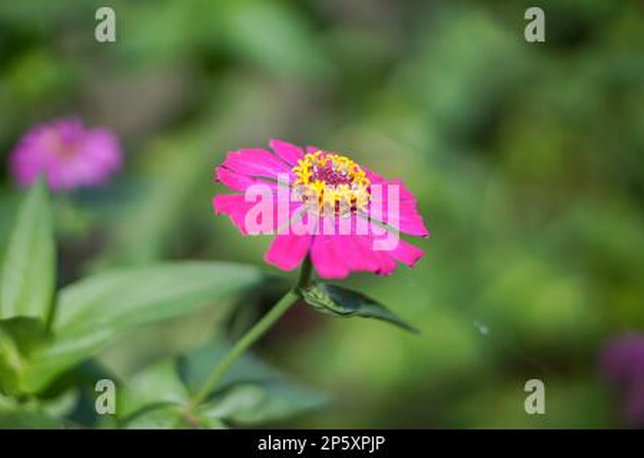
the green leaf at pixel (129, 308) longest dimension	72 mm
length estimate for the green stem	46 mm
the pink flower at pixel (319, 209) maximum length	55 mm
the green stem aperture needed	3 mm
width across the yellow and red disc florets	21 mm
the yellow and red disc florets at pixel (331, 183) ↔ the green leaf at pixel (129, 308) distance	76 mm
